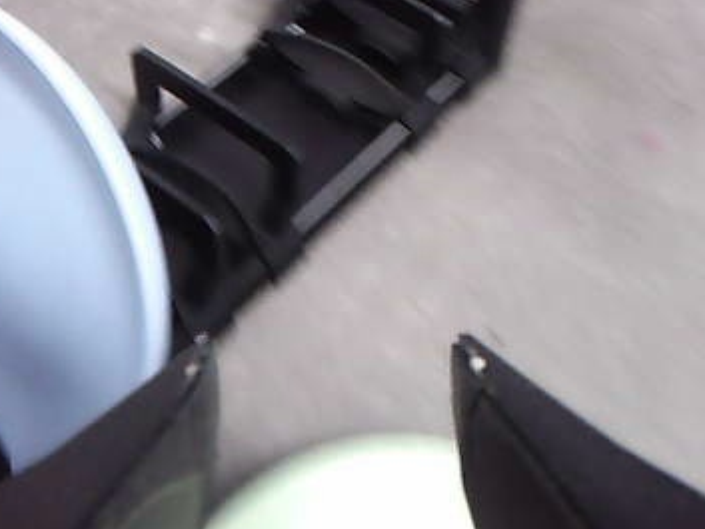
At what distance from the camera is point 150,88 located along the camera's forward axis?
0.45 meters

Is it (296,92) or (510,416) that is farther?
(296,92)

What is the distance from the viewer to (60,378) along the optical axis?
0.36 meters

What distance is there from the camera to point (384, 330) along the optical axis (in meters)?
0.44

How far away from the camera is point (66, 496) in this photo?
88 millimetres

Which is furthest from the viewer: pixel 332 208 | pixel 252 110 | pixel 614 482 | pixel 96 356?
pixel 252 110

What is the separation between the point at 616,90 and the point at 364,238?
0.18m

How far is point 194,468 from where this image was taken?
4.75 inches

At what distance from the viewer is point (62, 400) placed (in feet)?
1.19

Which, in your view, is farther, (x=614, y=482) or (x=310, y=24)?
(x=310, y=24)

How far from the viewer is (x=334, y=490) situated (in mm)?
375

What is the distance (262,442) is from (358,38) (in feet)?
0.77

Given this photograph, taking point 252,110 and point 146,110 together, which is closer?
point 146,110

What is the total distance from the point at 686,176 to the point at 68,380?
0.34 meters

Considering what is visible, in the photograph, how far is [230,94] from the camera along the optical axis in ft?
1.65

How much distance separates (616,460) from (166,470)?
5.0 cm

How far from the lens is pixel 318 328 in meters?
0.44

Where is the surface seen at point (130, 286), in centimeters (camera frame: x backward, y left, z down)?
(-30.2, 7.4, 0.7)

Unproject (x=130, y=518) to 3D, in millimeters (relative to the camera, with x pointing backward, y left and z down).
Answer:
(-98, 23, 26)

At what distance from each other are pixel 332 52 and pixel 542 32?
0.14 metres

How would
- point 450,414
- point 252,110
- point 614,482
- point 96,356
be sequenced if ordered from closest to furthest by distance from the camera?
point 614,482 < point 96,356 < point 450,414 < point 252,110

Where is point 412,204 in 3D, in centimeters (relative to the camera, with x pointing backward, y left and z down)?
(-48.0, -3.2, -3.2)
